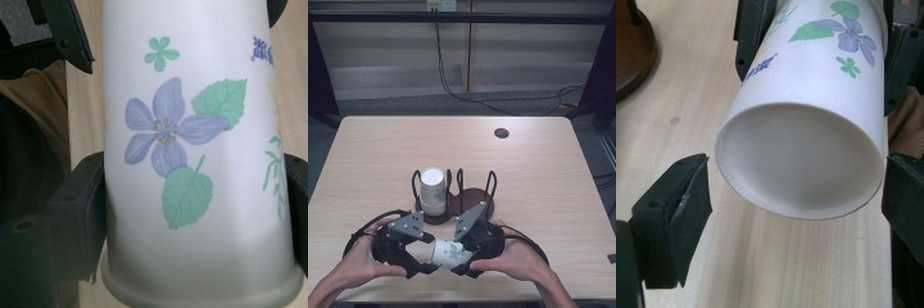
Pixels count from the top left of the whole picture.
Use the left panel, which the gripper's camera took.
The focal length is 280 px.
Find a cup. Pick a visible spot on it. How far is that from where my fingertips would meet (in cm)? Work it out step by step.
Where the fingertips would meet: pixel (188, 169), depth ≈ 11.2 cm
Cup: pixel (197, 159), depth ≈ 5.6 cm
Ahead = object depth - fingertip depth = 5.6 - 11.2 = -5.6 cm
Right of the fingertips ≈ -0.3 cm
Down from the fingertips ≈ -0.5 cm
Distance = √(ahead² + right² + down²) = √((-5.6)² + (-0.3)² + (-0.5)²) = 5.6 cm
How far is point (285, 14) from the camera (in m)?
0.19
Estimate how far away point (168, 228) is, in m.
0.06
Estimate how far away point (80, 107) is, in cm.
18.4
